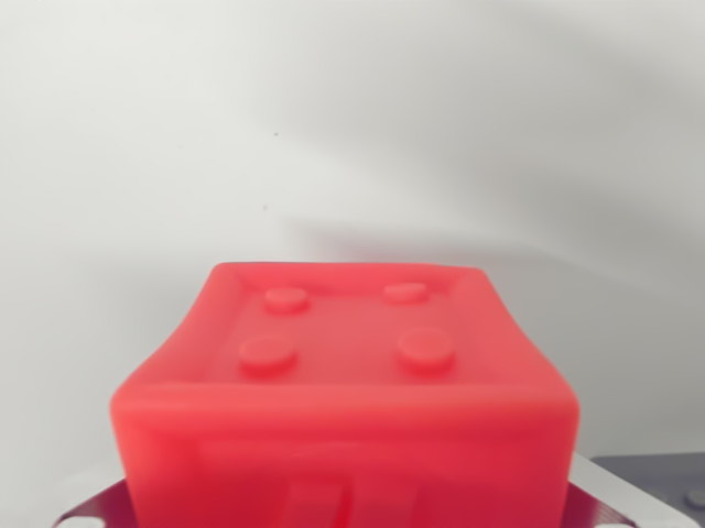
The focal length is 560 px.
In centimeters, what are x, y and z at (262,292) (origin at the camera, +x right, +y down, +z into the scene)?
(-1.7, 0.5, 9.9)

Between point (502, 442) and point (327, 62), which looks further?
point (327, 62)

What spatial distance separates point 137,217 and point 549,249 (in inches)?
4.52

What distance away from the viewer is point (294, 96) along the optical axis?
5.73 inches

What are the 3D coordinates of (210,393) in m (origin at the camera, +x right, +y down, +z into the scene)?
(-0.018, 0.015, 0.067)

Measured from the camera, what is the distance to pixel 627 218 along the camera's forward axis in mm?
155

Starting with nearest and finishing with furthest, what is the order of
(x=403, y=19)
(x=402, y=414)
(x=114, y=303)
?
(x=402, y=414) < (x=403, y=19) < (x=114, y=303)

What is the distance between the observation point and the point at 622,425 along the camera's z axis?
0.567 feet

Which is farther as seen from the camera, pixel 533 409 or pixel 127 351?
pixel 127 351

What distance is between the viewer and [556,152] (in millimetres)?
150

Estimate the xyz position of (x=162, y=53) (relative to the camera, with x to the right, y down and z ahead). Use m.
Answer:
(-0.050, -0.054, 0.143)

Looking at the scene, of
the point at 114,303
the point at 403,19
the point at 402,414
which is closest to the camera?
the point at 402,414

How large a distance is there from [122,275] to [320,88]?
7.6 centimetres

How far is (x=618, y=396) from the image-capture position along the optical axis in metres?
0.170

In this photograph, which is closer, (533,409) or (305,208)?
(533,409)

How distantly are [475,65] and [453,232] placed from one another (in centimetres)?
4.4

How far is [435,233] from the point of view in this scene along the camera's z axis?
0.156 meters

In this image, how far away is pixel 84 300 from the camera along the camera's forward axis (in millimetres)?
161

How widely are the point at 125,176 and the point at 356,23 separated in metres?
0.073

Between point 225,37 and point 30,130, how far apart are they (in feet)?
0.189

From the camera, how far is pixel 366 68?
0.144 m

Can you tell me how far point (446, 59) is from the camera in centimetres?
14.3

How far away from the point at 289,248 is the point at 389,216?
1.16 inches
